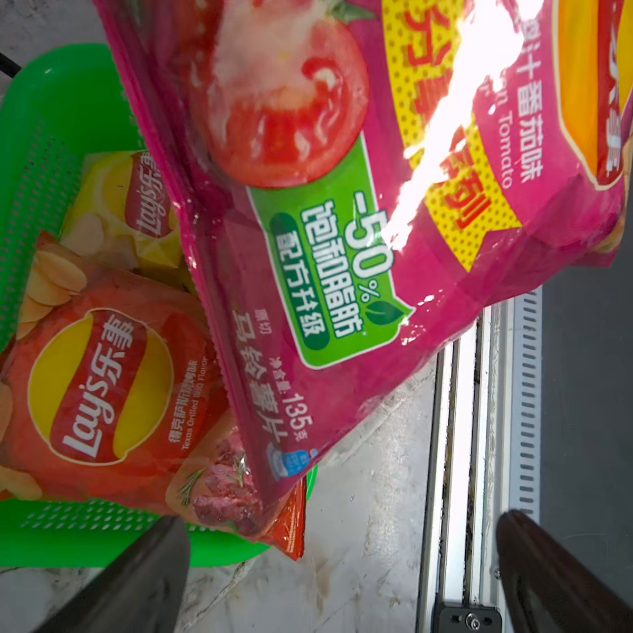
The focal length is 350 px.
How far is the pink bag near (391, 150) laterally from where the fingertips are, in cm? 1.3 to the right
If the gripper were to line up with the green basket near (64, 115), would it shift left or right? left
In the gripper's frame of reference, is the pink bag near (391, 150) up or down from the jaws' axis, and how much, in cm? 8.4 up
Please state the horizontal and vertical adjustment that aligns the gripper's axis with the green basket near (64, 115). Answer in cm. 23.6 to the left; 10.1 up
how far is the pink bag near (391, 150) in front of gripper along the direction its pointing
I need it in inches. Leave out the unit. 1.6
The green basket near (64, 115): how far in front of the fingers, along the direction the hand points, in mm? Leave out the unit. 282
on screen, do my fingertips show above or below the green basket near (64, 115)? below
